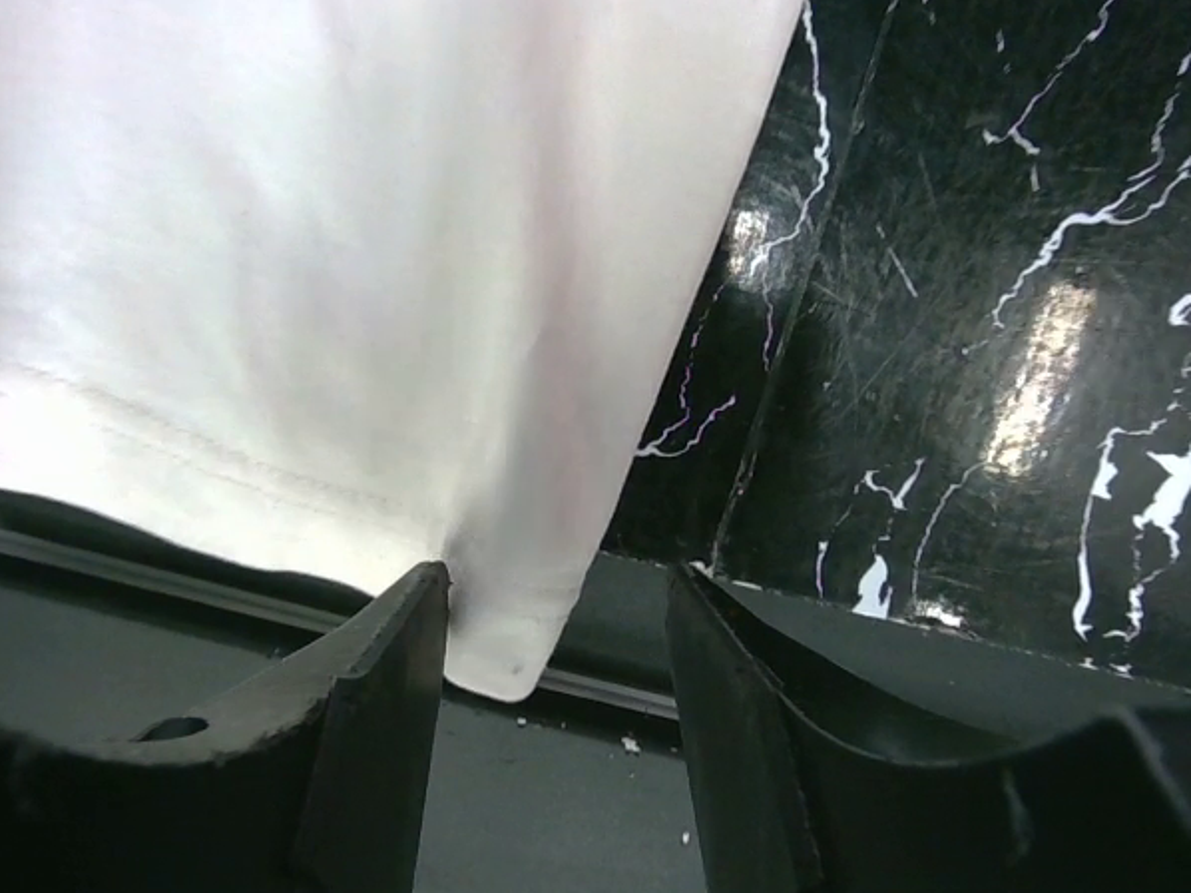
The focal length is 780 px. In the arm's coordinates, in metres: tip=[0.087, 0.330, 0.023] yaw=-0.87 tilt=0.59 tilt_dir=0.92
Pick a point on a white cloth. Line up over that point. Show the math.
White cloth: at (303, 284)
Going straight down, the gripper lands at: (554, 577)
Error right in the picture: about -0.044 m
Error up in the picture: about 0.056 m
Picture right, in the arm's axes = (cos(yaw), sin(yaw)) = (cos(-0.87), sin(-0.87)) = (0.645, -0.764)
Picture up, in the arm's axes = (-sin(yaw), cos(yaw)) = (0.764, 0.645)
Move = error right * picture right + error up * picture up = -0.044 * (0.645, -0.764) + 0.056 * (0.764, 0.645) = (0.014, 0.070) m
Target = tip + move = (0.087, 0.330) + (0.014, 0.070) = (0.101, 0.400) m
Distance to move = sqrt(0.014^2 + 0.070^2) = 0.071 m
Lined up before moving (within 0.02 m)? 0.071 >= 0.02, so no
